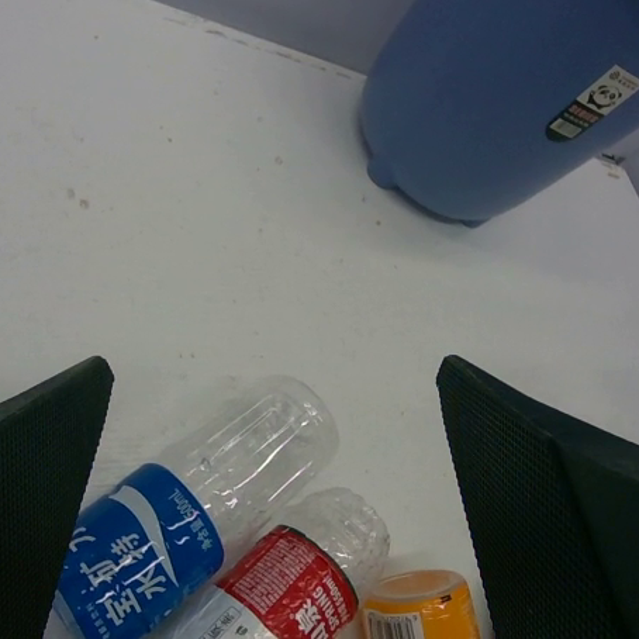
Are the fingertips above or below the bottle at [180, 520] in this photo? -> Above.
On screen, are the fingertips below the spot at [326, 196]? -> Yes.
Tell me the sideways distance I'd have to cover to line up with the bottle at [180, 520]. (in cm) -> 4.6 cm left.
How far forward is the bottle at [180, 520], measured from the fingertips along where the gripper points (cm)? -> ~1.5 cm.
